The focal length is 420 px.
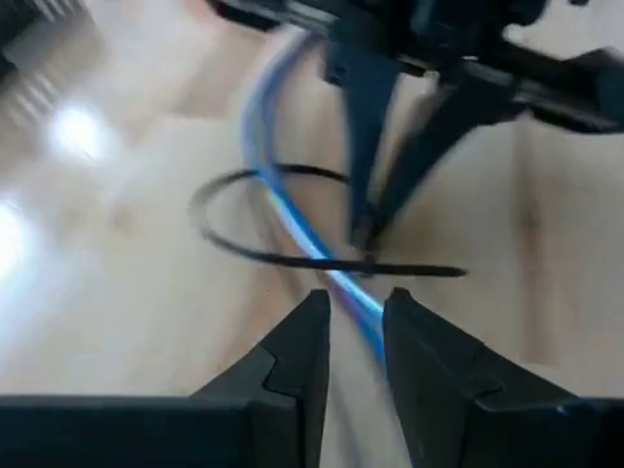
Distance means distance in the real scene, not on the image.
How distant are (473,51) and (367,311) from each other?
0.103m

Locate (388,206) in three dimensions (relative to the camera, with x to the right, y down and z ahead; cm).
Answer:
(3.2, -1.2, 17.7)

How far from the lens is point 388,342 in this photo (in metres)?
0.093

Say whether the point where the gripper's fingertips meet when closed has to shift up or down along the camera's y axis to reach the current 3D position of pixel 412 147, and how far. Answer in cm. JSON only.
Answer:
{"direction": "up", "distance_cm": 5.4}

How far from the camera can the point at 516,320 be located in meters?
0.162

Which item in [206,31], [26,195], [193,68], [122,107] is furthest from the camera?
[206,31]

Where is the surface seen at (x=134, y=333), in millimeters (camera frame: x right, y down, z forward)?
(-74, 42, 175)

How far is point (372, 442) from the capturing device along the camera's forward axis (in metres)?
0.141

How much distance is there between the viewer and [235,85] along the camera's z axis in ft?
0.931

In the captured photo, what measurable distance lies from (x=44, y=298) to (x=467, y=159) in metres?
0.216

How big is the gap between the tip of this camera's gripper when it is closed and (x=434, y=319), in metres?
0.028

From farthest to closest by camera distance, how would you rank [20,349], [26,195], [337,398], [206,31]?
[206,31] > [26,195] > [20,349] > [337,398]

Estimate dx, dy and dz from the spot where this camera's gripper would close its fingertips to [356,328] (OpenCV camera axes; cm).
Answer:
(0.7, 1.7, 5.8)

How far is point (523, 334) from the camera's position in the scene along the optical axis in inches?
6.25

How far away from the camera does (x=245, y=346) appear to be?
167mm

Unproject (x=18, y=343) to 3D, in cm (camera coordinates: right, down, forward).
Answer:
(-12.4, 4.7, 17.7)

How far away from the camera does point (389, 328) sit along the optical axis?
91 mm

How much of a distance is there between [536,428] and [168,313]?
16.2 cm

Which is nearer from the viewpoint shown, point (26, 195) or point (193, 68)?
point (26, 195)

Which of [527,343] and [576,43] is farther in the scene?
[576,43]

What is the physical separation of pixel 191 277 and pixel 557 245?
162mm

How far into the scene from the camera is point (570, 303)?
0.540 feet

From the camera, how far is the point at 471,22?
0.462ft

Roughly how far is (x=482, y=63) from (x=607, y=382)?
0.120 metres

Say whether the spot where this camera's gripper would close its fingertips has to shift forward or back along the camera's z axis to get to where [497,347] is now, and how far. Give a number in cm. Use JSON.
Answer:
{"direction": "forward", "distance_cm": 4.7}

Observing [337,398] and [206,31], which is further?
[206,31]

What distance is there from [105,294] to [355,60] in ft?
0.477
